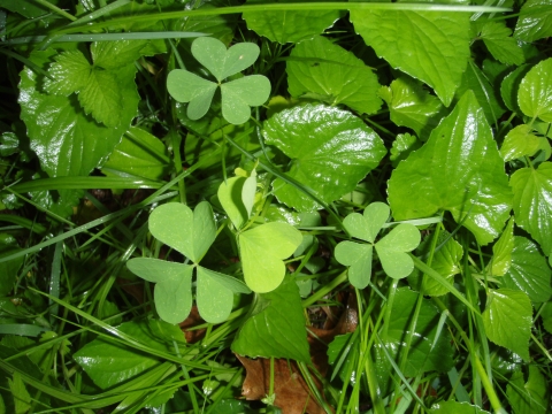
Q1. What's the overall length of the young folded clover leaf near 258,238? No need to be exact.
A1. 3 cm

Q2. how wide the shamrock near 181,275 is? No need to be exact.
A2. 3 cm

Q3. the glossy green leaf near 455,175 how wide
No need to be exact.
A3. 3 cm

